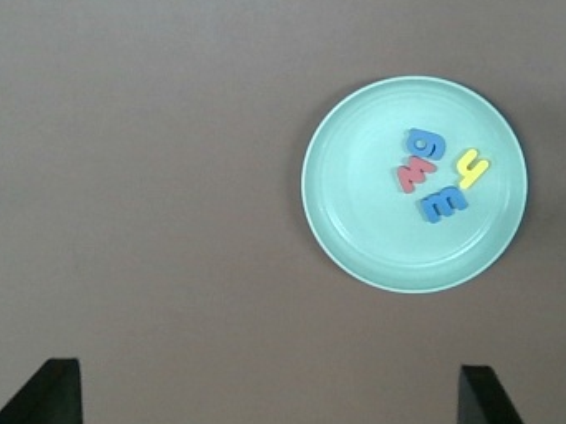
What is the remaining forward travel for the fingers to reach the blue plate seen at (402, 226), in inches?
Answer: 17.2 inches
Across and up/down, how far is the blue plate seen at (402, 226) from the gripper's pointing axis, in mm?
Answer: 95 millimeters to the right; 43 millimeters down
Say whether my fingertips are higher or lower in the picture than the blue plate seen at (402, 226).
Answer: lower
